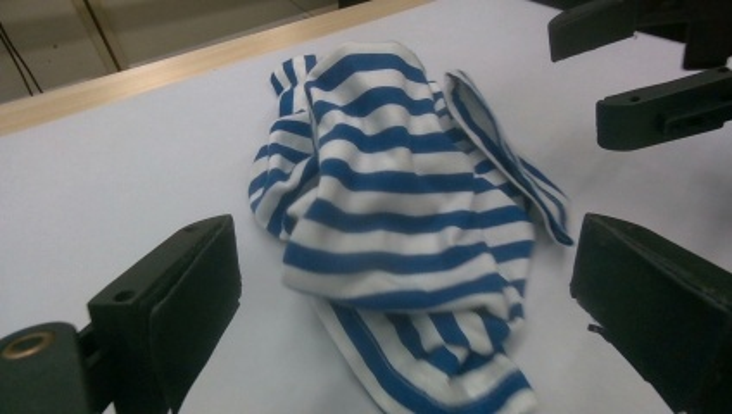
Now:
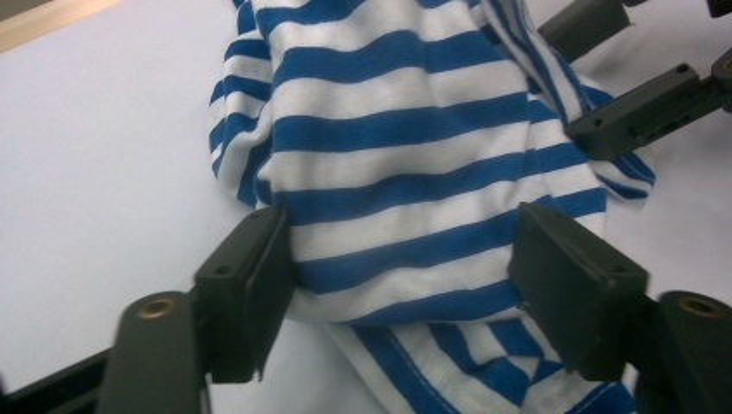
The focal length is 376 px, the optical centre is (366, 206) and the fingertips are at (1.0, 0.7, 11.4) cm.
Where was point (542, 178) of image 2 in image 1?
[481, 231]
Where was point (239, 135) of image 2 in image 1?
[276, 183]
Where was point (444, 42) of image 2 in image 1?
[422, 136]
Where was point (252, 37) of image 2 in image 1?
[293, 118]
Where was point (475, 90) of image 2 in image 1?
[439, 167]
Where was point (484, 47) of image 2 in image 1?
[446, 142]
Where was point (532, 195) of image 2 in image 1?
[473, 241]
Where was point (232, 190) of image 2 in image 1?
[264, 222]
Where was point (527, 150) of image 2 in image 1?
[471, 211]
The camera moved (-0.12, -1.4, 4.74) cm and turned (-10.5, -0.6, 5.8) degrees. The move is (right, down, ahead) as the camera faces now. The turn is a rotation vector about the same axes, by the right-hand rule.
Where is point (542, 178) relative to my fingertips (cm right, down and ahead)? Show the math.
Same point in image 1: (481, 231)
Lens distortion: small
Corrected for the turn = (481, 231) rotated by (10.5, 0.6, -5.8) degrees = (485, 150)
Parallax in x = 485 - 542 = -57 px
Pixels from centre = 485 - 366 = 119 px
Depth = (focal length · move right - pixels from centre · move ahead) / parallax = (376 · (-0.12) - 119 · 4.74) / (-57) = (-45.12 - 564.06) / (-57) = -609.18 / (-57) = 10.7 cm
Right of the camera = (x - centre x) · depth / focal length = (542 - 366) · 10.7 / 376 = 5.0 cm
Down from the camera = (y - centre y) · depth / focal length = (178 - 206) · 10.7 / 376 = -0.8 cm
Offset = (right, down, depth) - fingertips = (5.0, -0.8, 10.7) - (1.0, 0.7, 11.4) = (4.0, -1.5, -0.7) cm
If I closed now, would that point be between the fingertips? maybe
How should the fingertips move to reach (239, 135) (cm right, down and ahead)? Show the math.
Same point in image 1: (276, 183)
Lens distortion: small
Corrected for the turn = (276, 183) rotated by (10.5, 0.6, -5.8) degrees = (272, 122)
Parallax in x = 272 - 239 = 33 px
Pixels from centre = 272 - 366 = -94 px
Depth = (focal length · move right - pixels from centre · move ahead) / parallax = (376 · (-0.12) - (-94) · 4.74) / 33 = (-45.12 - (-445.56)) / 33 = 400.44 / 33 = 12.1 cm
Right of the camera = (x - centre x) · depth / focal length = (239 - 366) · 12.1 / 376 = -4.1 cm
Down from the camera = (y - centre y) · depth / focal length = (135 - 206) · 12.1 / 376 = -2.3 cm
Offset = (right, down, depth) - fingertips = (-4.1, -2.3, 12.1) - (1.0, 0.7, 11.4) = (-5.1, -3.0, 0.7) cm
If I closed now, would that point be between the fingertips? no
